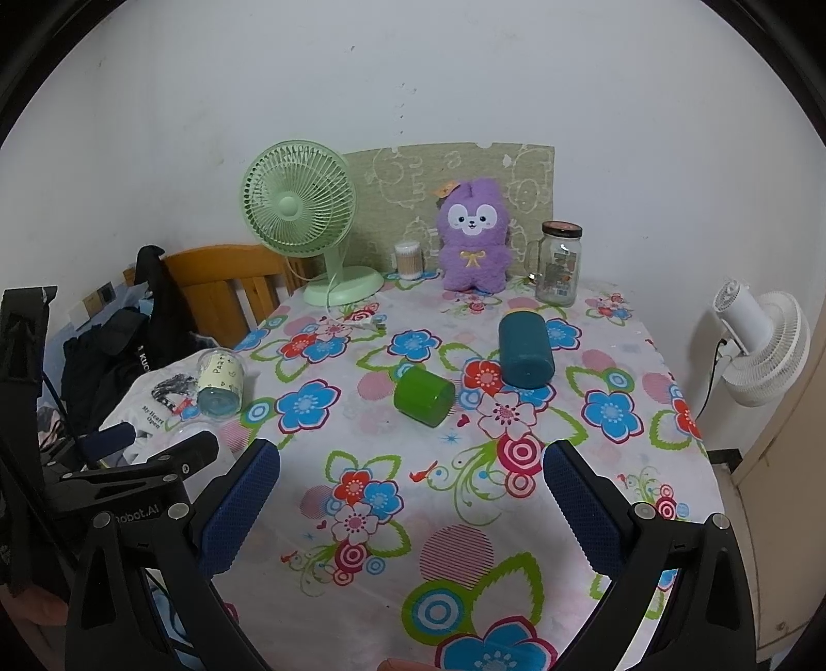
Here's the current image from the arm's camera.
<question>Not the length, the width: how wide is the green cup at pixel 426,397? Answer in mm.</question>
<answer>63</answer>
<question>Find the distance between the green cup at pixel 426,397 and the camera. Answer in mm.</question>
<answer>314</answer>
